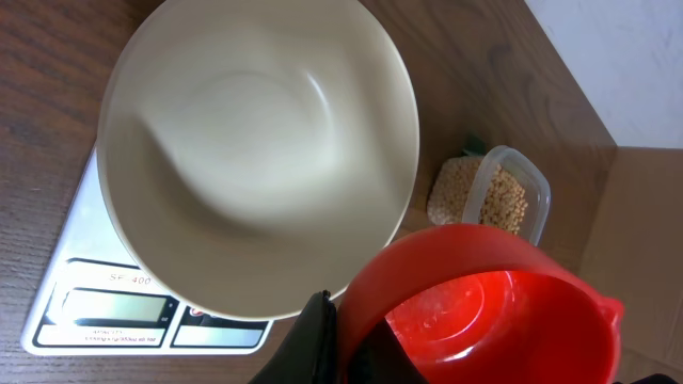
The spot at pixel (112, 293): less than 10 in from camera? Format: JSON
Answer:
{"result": true}
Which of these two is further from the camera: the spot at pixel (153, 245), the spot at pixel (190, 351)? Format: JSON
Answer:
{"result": "spot at pixel (190, 351)"}
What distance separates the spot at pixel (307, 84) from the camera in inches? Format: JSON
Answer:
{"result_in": 9.0}
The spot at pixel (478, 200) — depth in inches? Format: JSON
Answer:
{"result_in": 12.9}
